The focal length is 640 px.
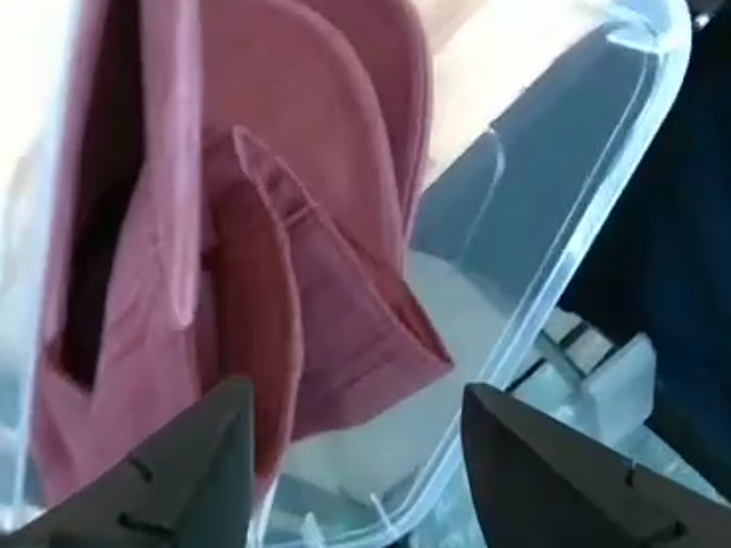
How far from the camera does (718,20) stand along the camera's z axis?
1.216 feet

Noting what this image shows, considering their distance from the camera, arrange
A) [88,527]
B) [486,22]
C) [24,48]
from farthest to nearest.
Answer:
[486,22]
[24,48]
[88,527]

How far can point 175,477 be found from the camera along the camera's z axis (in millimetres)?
68

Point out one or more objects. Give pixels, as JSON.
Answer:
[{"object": "clear bin", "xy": [603, 113]}, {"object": "maroon hat", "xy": [264, 232]}]

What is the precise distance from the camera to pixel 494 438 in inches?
3.62

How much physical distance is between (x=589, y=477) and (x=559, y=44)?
35.5 centimetres

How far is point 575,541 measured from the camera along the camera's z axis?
72mm

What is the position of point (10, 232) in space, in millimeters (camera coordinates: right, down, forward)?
(-172, -20, 296)

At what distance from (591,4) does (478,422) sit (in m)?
0.346

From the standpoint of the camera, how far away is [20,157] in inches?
11.01

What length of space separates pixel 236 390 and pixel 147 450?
2.4cm

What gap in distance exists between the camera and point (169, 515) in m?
0.060

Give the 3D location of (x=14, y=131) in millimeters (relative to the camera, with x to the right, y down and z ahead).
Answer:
(-155, -63, 272)

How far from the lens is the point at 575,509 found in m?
0.072

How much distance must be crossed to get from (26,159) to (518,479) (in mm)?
275

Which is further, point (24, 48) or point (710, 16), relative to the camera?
point (710, 16)

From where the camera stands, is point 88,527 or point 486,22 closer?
point 88,527

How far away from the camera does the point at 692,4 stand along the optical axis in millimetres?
365
